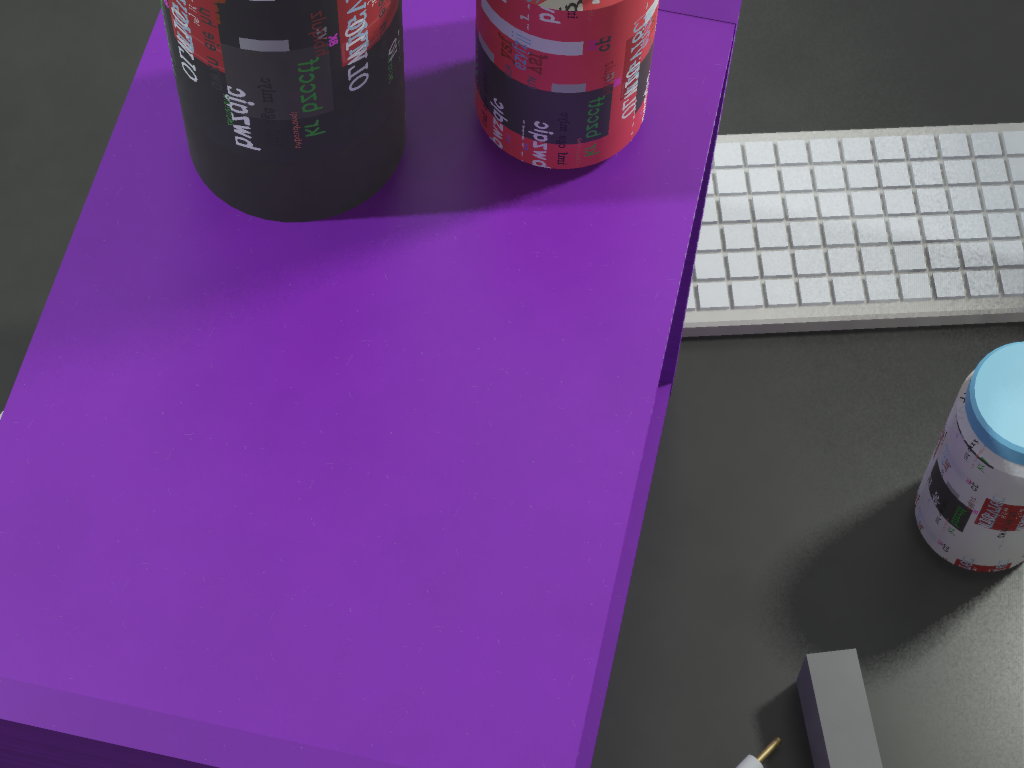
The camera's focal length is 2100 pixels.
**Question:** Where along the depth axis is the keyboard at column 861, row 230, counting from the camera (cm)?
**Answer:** around 119.5cm

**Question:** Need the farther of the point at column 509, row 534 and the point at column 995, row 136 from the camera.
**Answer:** the point at column 995, row 136

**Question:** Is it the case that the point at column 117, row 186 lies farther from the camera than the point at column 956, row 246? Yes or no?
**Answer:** no

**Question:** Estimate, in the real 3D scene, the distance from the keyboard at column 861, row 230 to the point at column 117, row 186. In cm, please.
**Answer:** around 50.6cm

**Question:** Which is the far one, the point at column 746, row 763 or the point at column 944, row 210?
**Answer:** the point at column 944, row 210

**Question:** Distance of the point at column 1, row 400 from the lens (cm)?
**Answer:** around 114.8cm

